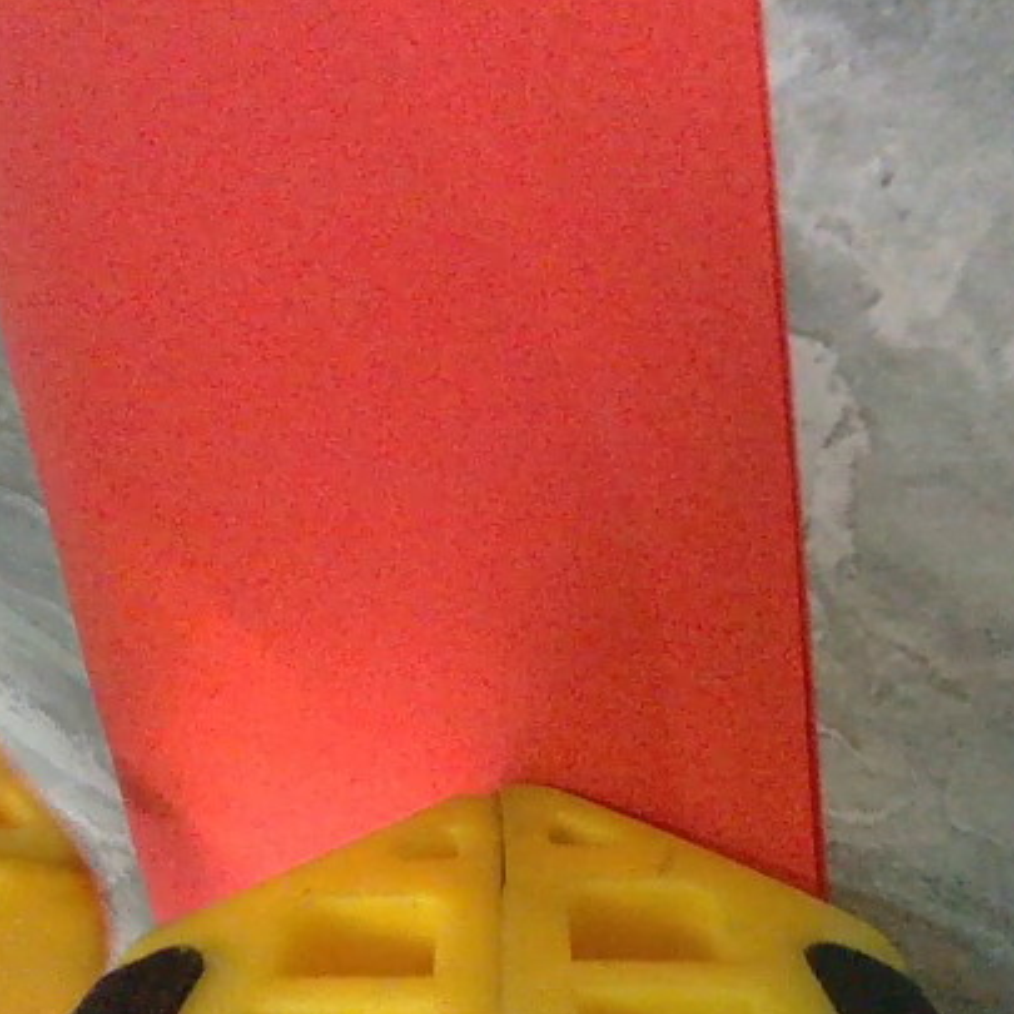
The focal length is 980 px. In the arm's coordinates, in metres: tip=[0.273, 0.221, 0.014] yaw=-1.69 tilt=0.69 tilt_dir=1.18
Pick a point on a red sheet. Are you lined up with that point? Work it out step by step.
Red sheet: pixel (371, 186)
Spot straight below the gripper: (517, 829)
Offset right in the image ≈ -0.013 m
Offset up in the image ≈ 0.061 m
Image right, in the arm's axes = (cos(yaw), sin(yaw)) = (cos(-1.69), sin(-1.69)) = (-0.119, -0.993)
Image up, in the arm's axes = (-sin(yaw), cos(yaw)) = (0.993, -0.119)
Move = offset right × image right + offset up × image up = -0.013 × (-0.119, -0.993) + 0.061 × (0.993, -0.119) = (0.062, 0.006) m
New position = tip + move = (0.273, 0.221) + (0.062, 0.006) = (0.335, 0.227) m
Distance to move = √(0.062² + 0.006²) = 0.062 m
Lined up (within 0.02 m)? 0.062 ≥ 0.02, so no
